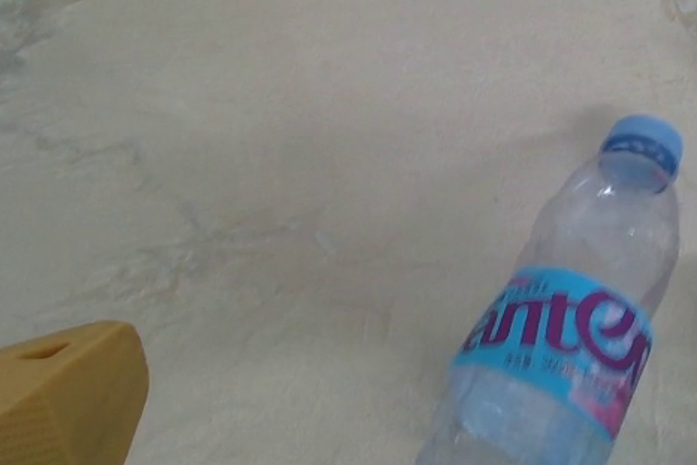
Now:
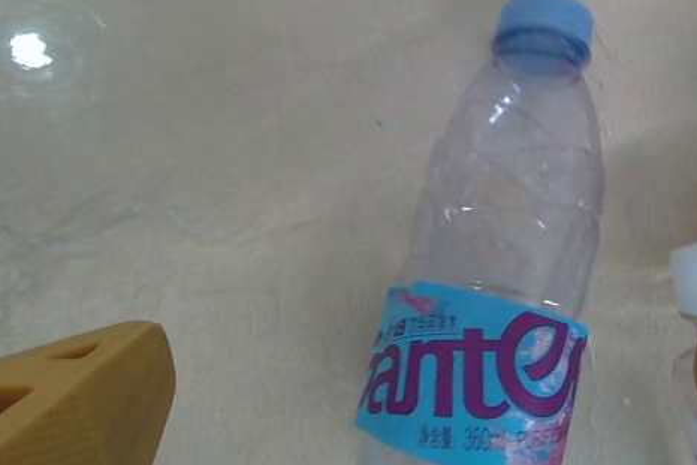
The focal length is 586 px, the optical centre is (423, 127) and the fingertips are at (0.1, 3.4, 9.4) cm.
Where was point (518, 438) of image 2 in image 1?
[584, 373]
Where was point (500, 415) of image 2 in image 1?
[572, 352]
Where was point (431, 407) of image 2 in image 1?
[518, 338]
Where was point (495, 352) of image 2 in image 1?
[576, 310]
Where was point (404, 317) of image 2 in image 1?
[505, 291]
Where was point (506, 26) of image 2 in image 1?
[612, 135]
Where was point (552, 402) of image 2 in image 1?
[616, 361]
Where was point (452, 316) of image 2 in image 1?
[545, 284]
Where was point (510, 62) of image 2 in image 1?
[612, 163]
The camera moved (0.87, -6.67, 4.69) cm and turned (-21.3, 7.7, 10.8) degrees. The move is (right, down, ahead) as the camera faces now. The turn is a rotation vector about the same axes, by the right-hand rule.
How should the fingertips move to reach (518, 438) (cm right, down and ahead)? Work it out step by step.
Same point in image 1: (584, 373)
Lens distortion: small
Corrected for the turn = (584, 373) rotated by (21.3, -7.7, -10.8) degrees = (513, 116)
Shift in y = 116 − 438 = -322 px
Pixels from centre = 116 − 127 = -11 px
Depth = (focal length × move down − pixels from centre × move ahead) ÷ shift = (586 × (-6.67) − (-11) × 4.69) ÷ (-322) = (-3908.62 − (-51.59)) ÷ (-322) = -3857.03 ÷ (-322) = 12.0 cm
Right of the camera = (x − centre x) × depth ÷ focal length = (518 − 423) × 12.0 ÷ 586 = 1.9 cm
Down from the camera = (y − centre y) × depth ÷ focal length = (438 − 127) × 12.0 ÷ 586 = 6.4 cm
From the fingertips = (right, down, depth) − fingertips = (1.9, 6.4, 12.0) − (0.1, 3.4, 9.4) = (1.8, 3.0, 2.6) cm
Between the fingers? no
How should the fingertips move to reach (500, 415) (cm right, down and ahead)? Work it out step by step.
Same point in image 1: (572, 352)
Lens distortion: small
Corrected for the turn = (572, 352) rotated by (21.3, -7.7, -10.8) degrees = (500, 101)
Shift in y = 101 − 415 = -314 px
Pixels from centre = 101 − 127 = -26 px
Depth = (focal length × move down − pixels from centre × move ahead) ÷ shift = (586 × (-6.67) − (-26) × 4.69) ÷ (-314) = (-3908.62 − (-121.94)) ÷ (-314) = -3786.68 ÷ (-314) = 12.1 cm
Right of the camera = (x − centre x) × depth ÷ focal length = (500 − 423) × 12.1 ÷ 586 = 1.6 cm
Down from the camera = (y − centre y) × depth ÷ focal length = (415 − 127) × 12.1 ÷ 586 = 5.9 cm
From the fingertips = (right, down, depth) − fingertips = (1.6, 5.9, 12.1) − (0.1, 3.4, 9.4) = (1.5, 2.5, 2.7) cm
Between the fingers? no
